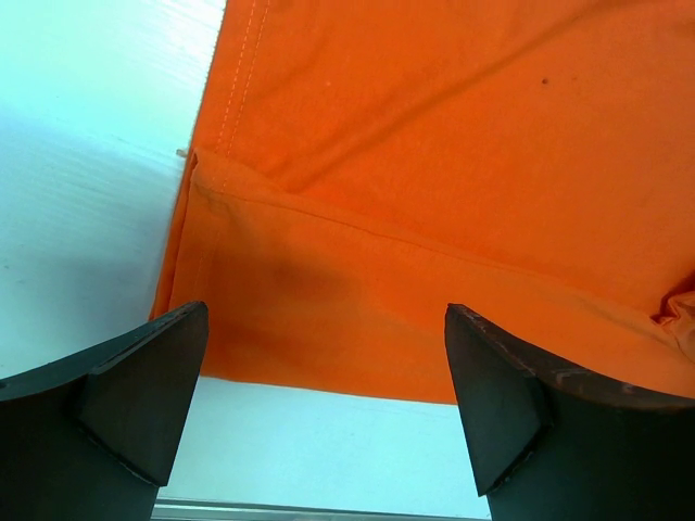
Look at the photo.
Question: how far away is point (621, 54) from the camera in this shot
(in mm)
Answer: Looks like 263 millimetres.

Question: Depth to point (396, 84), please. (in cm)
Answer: It's 22.7 centimetres away.

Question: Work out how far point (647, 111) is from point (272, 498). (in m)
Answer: That's roughly 0.369 metres.

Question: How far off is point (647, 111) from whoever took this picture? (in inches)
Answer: Somewhere near 11.2 inches.

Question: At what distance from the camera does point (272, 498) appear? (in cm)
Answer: I'd estimate 29.5 centimetres.

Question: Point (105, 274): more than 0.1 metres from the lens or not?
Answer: Yes.

